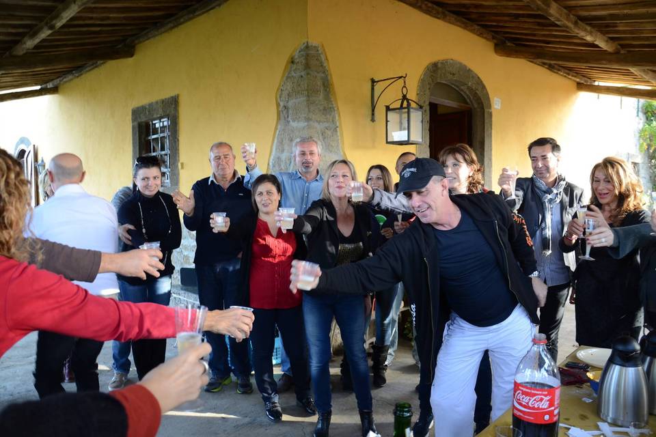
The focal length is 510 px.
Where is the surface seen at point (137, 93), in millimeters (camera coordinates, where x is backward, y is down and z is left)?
(-7887, -1950, 2970)

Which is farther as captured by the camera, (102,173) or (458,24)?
(102,173)

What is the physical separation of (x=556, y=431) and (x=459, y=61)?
19.9ft

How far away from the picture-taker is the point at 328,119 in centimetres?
522

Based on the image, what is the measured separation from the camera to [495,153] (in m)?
7.66

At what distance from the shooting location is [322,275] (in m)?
2.19

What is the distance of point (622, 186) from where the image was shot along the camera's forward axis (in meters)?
3.35

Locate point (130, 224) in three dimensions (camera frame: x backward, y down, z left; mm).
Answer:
(-3873, 50, 1511)

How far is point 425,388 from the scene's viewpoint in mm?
3221

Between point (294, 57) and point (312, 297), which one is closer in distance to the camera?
point (312, 297)

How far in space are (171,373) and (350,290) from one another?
115 centimetres

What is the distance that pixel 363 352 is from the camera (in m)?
3.30

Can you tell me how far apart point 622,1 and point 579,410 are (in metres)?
5.41

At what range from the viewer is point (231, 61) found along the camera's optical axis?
5.97 meters

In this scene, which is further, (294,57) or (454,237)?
(294,57)

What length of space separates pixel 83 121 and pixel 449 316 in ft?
29.8

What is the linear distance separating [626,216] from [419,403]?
6.44ft

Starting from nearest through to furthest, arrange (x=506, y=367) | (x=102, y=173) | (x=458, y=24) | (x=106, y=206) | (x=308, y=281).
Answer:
1. (x=308, y=281)
2. (x=506, y=367)
3. (x=106, y=206)
4. (x=458, y=24)
5. (x=102, y=173)

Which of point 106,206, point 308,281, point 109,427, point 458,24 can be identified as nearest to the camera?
point 109,427

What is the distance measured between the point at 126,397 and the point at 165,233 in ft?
10.0

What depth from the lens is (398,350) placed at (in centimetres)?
515

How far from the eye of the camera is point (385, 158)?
579cm

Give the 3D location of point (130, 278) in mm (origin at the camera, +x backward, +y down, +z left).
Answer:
(-3945, 465, 1539)
